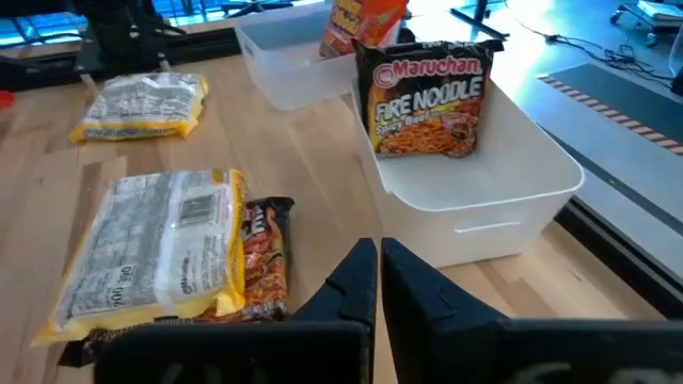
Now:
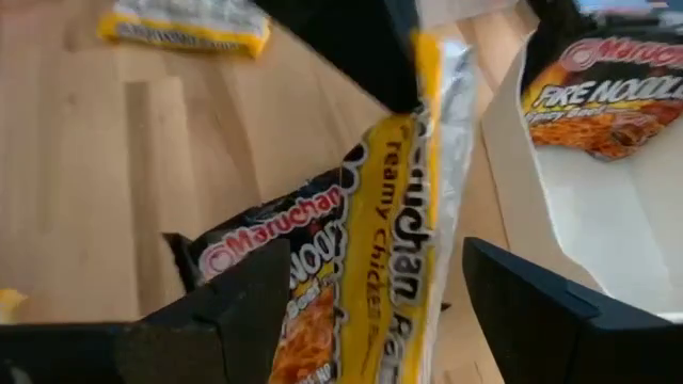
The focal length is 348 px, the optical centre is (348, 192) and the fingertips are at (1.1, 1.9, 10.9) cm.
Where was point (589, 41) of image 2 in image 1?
[383, 65]
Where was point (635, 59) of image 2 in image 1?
[425, 72]
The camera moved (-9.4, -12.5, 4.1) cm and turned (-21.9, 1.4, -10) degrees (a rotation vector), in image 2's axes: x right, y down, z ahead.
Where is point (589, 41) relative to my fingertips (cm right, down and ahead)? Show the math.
In image 1: (383, 65)
Lens distortion: small
Corrected for the turn = (383, 65) rotated by (21.9, -1.4, 10) degrees = (423, -109)
Disparity in x = 423 − 589 = -166 px
Pixels from centre = 423 − 348 = 75 px
Depth = (focal length × move right − pixels from centre × move ahead) / disparity = (348 × (-9.4) − 75 × 4.1) / (-166) = (-3271.2 − 307.5) / (-166) = -3578.7 / (-166) = 21.6 cm
Right of the camera ≈ 15.1 cm
Down from the camera ≈ -9.5 cm
From the fingertips = (right, down, depth) − fingertips = (15.1, -9.5, 21.6) − (1.1, 1.9, 10.9) = (14.0, -11.4, 10.7) cm
Would closing now pinch that exact spot? no
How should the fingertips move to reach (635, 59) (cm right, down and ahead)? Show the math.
In image 1: (425, 72)
Lens distortion: small
Corrected for the turn = (425, 72) rotated by (21.9, -1.4, 10) degrees = (471, -87)
Disparity in x = 471 − 635 = -164 px
Pixels from centre = 471 − 348 = 123 px
Depth = (focal length × move right − pixels from centre × move ahead) / disparity = (348 × (-9.4) − 123 × 4.1) / (-164) = (-3271.2 − 504.3) / (-164) = -3775.5 / (-164) = 23.0 cm
Right of the camera ≈ 19.2 cm
Down from the camera ≈ -8.9 cm
From the fingertips = (right, down, depth) − fingertips = (19.2, -8.9, 23.0) − (1.1, 1.9, 10.9) = (18.1, -10.8, 12.1) cm
Would closing now pinch that exact spot? no
